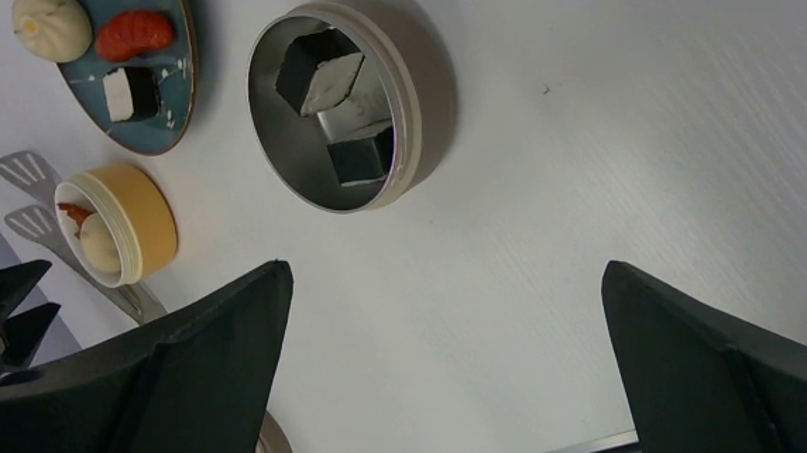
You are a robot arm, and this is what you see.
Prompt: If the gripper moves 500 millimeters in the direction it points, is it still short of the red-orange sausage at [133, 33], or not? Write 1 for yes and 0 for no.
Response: 0

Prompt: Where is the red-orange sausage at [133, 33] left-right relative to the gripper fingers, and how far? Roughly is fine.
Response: Probably 227 millimeters left.

